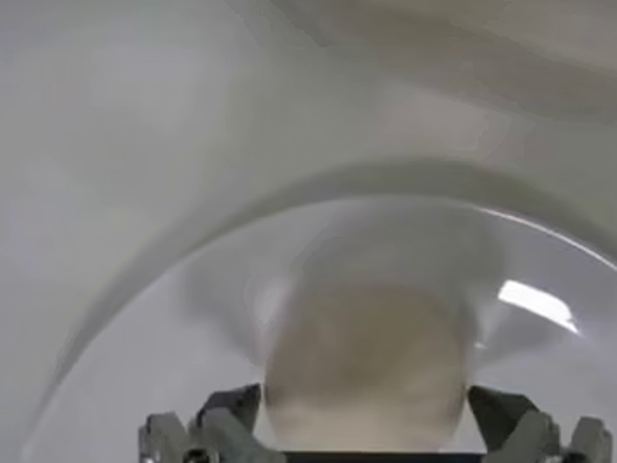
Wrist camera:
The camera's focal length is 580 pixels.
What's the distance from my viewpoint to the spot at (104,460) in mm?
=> 236 mm.
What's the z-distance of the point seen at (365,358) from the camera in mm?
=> Looks like 241 mm.
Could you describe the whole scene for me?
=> A gripper with dark fingers reaches in from the bottom of the view, with a pale, rounded, cream-coloured object between them. Behind it is a glossy white plate with a bright reflection, resting on a light surface. The picture is rather blurry.
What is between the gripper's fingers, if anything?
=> A pale, rounded, cream-coloured object
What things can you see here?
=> A pale rounded object, a shiny white plate, a light-coloured surface and the dark fingers of a gripper.
